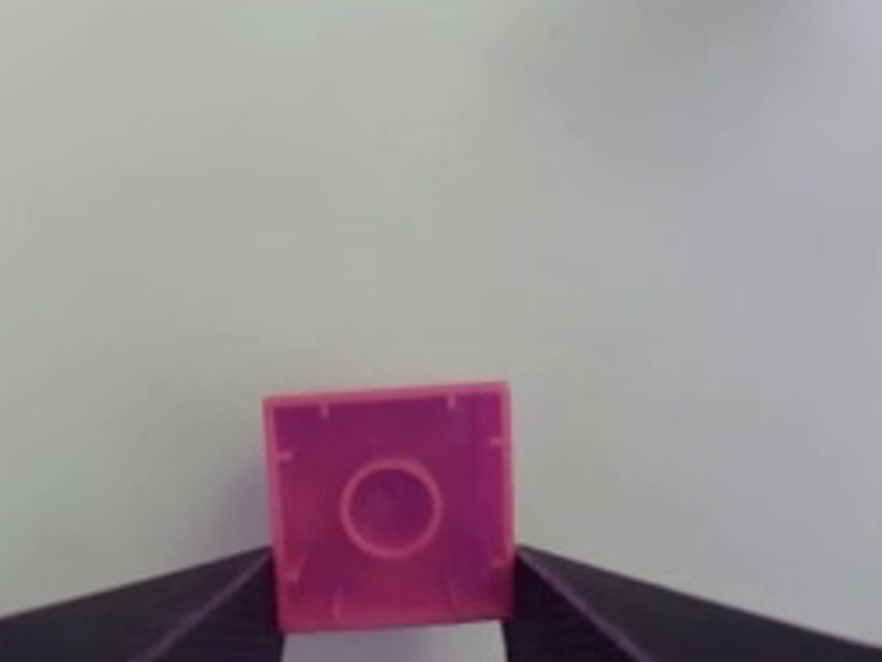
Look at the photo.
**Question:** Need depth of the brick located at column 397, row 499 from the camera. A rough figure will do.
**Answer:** approximately 11 centimetres

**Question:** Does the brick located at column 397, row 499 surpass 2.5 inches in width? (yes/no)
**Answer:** no

